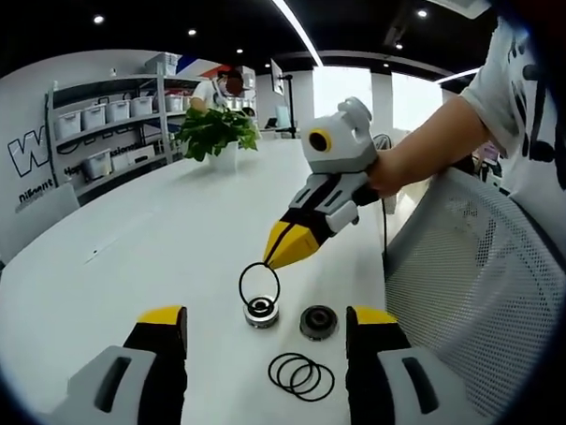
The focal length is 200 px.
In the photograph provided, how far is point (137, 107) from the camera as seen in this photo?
1.515m

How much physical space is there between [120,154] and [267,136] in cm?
178.9

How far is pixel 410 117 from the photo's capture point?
396.3 cm

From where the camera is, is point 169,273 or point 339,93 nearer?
point 169,273

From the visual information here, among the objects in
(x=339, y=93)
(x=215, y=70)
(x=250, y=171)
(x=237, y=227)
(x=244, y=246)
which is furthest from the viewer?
(x=339, y=93)

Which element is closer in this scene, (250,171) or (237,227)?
(237,227)

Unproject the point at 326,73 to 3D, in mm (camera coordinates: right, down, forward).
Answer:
(1179, -3706, 4253)

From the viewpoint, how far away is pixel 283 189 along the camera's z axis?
0.595 m

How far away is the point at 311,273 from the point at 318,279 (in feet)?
0.052

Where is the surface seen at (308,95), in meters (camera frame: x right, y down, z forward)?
(0.685, -3.058, 4.537)

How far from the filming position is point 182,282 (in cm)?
26.8

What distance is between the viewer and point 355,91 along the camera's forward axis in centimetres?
425.7

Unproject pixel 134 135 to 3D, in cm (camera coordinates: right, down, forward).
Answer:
(-204.5, -109.9, 202.4)

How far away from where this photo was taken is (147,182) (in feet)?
2.734

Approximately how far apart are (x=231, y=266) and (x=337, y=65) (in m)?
5.805

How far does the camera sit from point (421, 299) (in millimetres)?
203

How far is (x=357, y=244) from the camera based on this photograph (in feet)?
1.119

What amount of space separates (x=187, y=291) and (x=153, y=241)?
19.0cm

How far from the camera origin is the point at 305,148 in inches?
8.64

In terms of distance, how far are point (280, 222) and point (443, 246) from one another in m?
0.229

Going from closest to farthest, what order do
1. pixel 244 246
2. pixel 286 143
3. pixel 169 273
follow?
pixel 169 273
pixel 244 246
pixel 286 143

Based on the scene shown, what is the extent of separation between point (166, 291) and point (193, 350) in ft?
0.380

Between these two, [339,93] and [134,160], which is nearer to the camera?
[134,160]
